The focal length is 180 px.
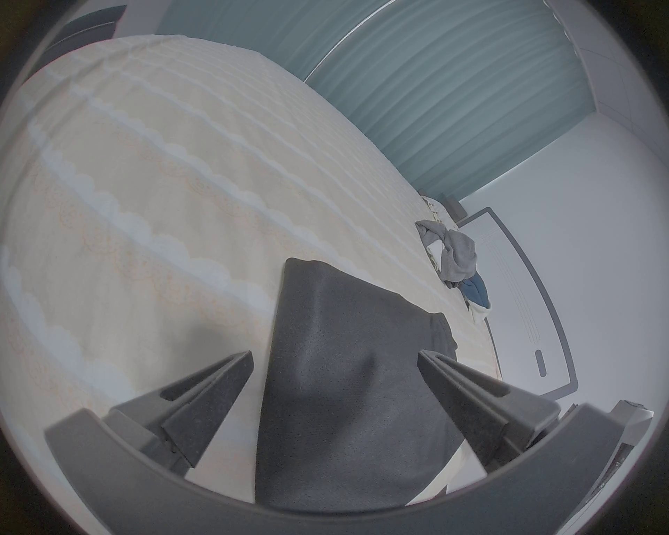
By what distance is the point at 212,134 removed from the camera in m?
0.138

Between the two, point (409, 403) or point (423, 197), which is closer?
point (409, 403)

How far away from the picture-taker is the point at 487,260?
106.1cm

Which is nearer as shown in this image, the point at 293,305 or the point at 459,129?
the point at 293,305

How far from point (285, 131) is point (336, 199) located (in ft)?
0.484

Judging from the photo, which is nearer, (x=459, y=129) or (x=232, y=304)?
(x=232, y=304)

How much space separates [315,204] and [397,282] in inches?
6.33

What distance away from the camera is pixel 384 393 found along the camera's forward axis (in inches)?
5.11

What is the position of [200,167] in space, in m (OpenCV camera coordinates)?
(-0.110, -0.084, 0.117)

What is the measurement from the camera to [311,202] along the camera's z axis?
199 millimetres

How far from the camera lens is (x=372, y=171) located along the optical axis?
1.645 ft

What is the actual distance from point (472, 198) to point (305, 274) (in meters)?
1.992

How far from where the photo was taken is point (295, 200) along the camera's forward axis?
18.2 cm

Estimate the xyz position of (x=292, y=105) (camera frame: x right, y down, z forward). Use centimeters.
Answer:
(-10.0, -40.2, 34.6)

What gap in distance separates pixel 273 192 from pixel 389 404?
22.0cm

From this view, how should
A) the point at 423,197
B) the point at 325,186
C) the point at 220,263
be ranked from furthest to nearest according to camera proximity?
1. the point at 423,197
2. the point at 325,186
3. the point at 220,263

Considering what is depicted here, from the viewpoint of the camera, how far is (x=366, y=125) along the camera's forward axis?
3.646ft

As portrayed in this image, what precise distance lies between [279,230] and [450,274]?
0.478 meters

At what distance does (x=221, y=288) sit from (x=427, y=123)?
5.367ft

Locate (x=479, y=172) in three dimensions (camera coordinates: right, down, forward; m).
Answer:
(1.348, -0.880, 1.251)

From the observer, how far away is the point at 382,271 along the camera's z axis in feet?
0.791

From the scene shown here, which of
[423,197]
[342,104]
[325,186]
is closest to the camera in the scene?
[325,186]

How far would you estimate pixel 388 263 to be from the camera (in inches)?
10.50
